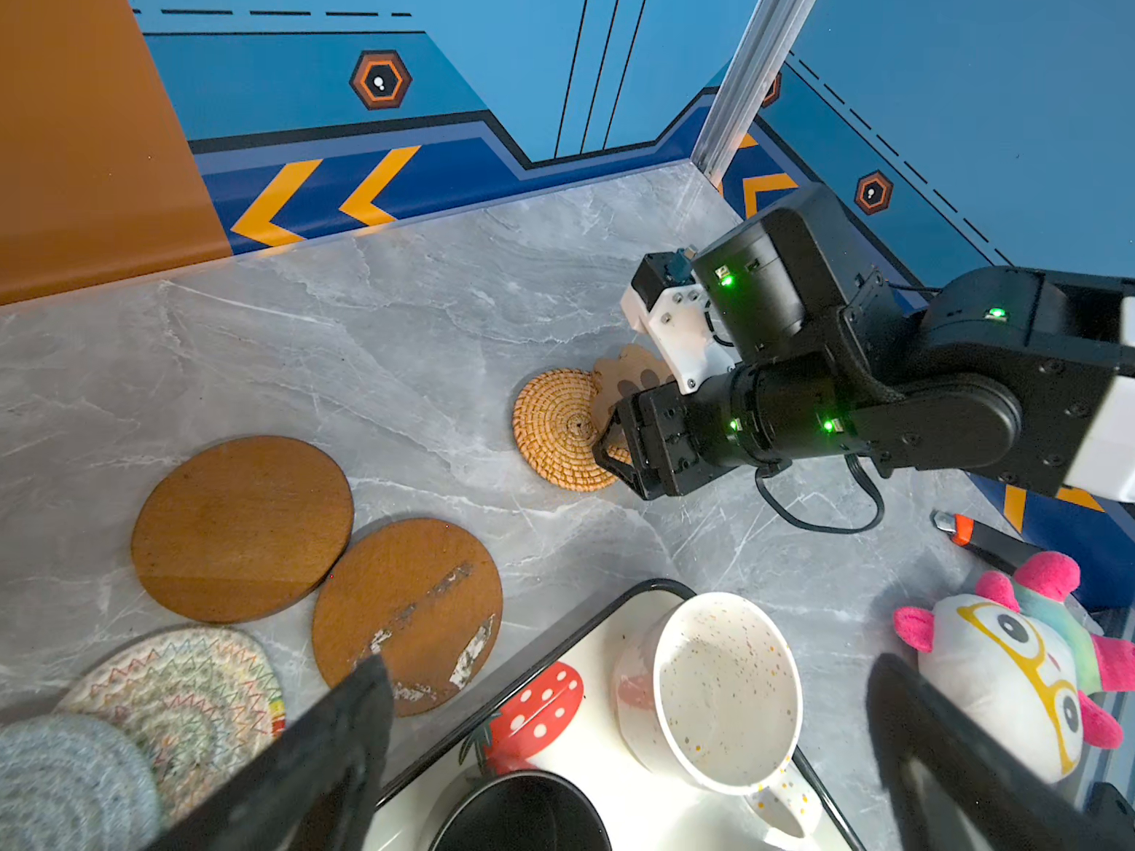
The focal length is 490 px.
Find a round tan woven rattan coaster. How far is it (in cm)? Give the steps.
Location: (555, 427)
Edge pixels: (547, 372), (572, 490)
Apparent size = √((572 − 547)² + (490 − 372)²) = 121 px
Physical size ≈ 10.1 cm
Depth = focal length × physical size / apparent size = 490 × 10.1 / 121 = 40.9 cm
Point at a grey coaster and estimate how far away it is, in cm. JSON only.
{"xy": [49, 782], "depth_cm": 22.5}
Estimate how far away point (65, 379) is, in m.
0.315
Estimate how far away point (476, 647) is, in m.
0.310
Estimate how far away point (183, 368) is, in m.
0.341
